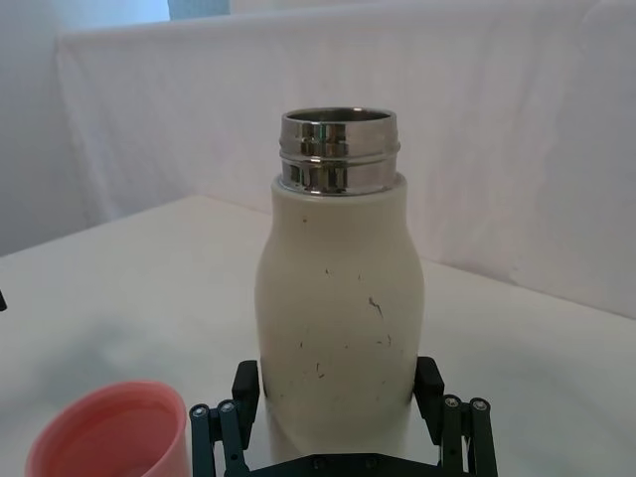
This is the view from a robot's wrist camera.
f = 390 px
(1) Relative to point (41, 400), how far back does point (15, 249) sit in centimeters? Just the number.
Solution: 55.7
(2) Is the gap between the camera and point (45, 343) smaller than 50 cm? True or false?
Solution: true
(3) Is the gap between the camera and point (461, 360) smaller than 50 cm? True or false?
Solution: true
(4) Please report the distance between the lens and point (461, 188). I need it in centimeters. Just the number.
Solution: 44.3
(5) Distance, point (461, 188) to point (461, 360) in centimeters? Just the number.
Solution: 19.6
